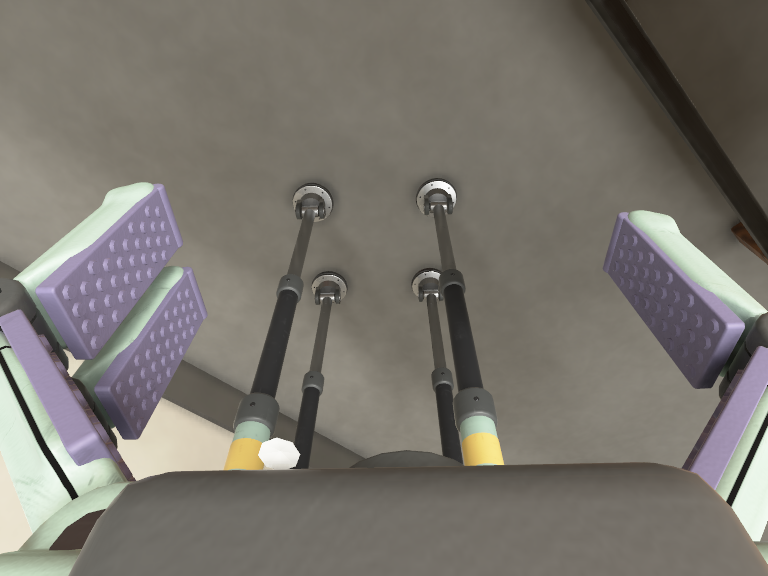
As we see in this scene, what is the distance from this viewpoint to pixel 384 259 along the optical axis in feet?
3.991

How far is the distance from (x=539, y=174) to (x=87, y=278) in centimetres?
110.6

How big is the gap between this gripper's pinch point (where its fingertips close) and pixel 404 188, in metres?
0.995

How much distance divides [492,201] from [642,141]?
34.9 cm

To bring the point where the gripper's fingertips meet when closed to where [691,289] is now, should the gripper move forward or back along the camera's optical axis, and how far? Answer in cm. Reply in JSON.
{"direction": "back", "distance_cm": 3.6}

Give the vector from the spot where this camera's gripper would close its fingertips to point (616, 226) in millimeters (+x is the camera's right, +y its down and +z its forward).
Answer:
(60, -5, -7)

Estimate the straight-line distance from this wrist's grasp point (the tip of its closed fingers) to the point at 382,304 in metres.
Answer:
1.173

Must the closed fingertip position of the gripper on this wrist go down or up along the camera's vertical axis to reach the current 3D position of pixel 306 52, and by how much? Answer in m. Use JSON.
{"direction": "up", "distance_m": 0.465}

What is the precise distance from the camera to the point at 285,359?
56.35 inches

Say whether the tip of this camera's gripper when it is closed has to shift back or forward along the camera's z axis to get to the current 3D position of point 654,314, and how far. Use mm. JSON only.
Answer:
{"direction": "back", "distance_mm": 22}

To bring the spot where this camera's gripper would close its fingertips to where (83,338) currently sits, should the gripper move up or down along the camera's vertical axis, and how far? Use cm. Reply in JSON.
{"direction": "down", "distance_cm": 2.2}

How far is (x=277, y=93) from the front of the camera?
3.200 ft

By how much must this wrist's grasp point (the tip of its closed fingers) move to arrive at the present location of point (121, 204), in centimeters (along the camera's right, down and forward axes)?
(-6.6, -0.8, -2.4)

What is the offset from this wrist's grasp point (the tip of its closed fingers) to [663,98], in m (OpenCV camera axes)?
(0.443, -0.291, 0.602)

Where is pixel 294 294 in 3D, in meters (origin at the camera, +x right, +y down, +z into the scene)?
(-0.155, 0.011, 0.795)

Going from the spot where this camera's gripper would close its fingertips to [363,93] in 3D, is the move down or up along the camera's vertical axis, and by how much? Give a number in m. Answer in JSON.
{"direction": "up", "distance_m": 0.401}

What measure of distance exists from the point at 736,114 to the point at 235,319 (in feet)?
4.364

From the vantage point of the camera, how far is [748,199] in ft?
2.734

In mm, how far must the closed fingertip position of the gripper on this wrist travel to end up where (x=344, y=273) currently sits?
1116

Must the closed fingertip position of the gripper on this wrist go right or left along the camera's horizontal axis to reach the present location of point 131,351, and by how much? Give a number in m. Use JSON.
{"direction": "left", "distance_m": 0.062}
